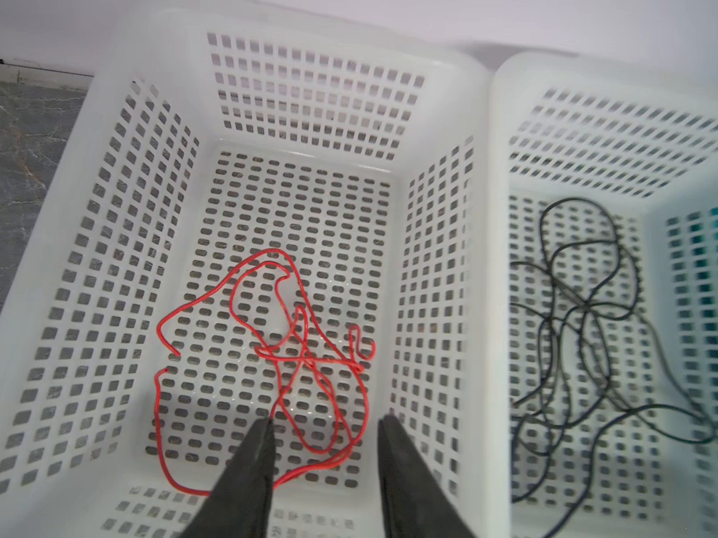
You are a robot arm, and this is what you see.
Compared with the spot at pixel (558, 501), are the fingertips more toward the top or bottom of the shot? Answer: top
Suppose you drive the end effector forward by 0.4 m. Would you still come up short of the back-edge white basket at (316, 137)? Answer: no
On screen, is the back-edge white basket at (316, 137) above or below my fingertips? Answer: above
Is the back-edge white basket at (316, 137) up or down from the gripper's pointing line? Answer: up
